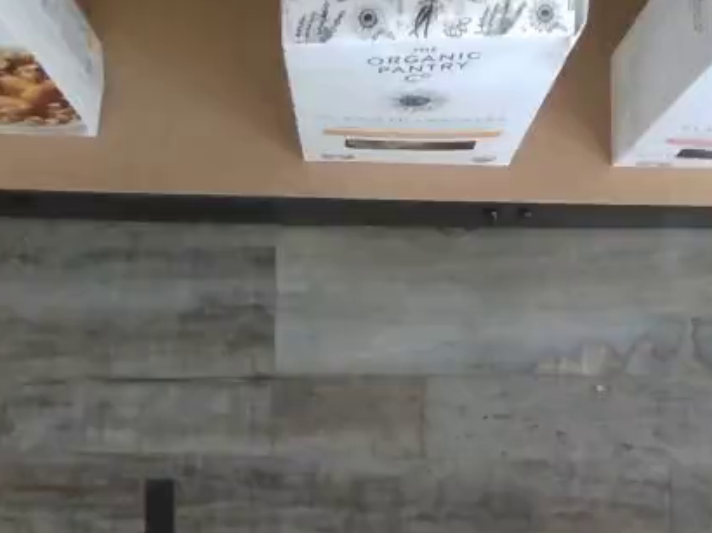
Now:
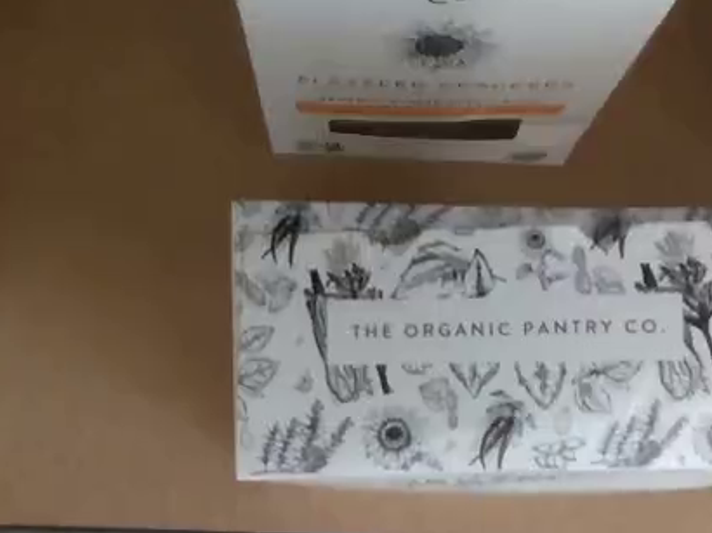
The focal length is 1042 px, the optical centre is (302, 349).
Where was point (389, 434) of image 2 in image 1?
[365, 18]
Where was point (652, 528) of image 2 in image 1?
[560, 188]
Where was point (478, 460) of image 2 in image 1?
[414, 32]
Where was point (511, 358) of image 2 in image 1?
out of view
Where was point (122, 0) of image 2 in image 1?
out of view
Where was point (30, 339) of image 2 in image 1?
[140, 68]
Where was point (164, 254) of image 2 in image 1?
[230, 10]
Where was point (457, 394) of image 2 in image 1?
out of view
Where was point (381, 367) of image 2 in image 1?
out of view
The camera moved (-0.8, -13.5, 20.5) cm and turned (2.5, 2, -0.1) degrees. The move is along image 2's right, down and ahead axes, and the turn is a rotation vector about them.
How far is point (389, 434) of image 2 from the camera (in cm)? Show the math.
Match in image 1: (365, 18)
Lens distortion: small
Corrected for the turn = (365, 18) rotated by (-2.5, -2, 0.1) degrees = (329, 68)
Shift in y = 68 - 434 = -366 px
Pixels from centre = 68 - 349 = -281 px
Depth = (focal length × move down - pixels from centre × move ahead) / shift = (1042 × (-13.5) - (-281) × 20.5) / (-366) = (-14067 - (-5760.5)) / (-366) = -8306.5 / (-366) = 22.7 cm
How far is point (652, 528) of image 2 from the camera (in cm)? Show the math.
Match in image 1: (560, 188)
Lens distortion: small
Corrected for the turn = (560, 188) rotated by (-2.5, -2, 0.1) degrees = (521, 236)
Shift in y = 236 - 528 = -292 px
Pixels from centre = 236 - 349 = -113 px
Depth = (focal length × move down - pixels from centre × move ahead) / shift = (1042 × (-13.5) - (-113) × 20.5) / (-292) = (-14067 - (-2316.5)) / (-292) = -11750.5 / (-292) = 40.2 cm
